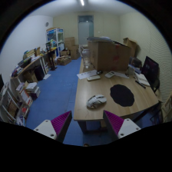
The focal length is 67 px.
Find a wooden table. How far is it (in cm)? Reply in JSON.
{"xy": [115, 110], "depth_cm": 35.2}
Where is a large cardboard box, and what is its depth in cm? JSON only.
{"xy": [109, 54], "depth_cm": 57.3}
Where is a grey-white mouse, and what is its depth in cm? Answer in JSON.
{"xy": [96, 100], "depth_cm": 36.5}
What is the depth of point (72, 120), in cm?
96.1
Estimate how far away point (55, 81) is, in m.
1.804
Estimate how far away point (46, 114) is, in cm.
101.5
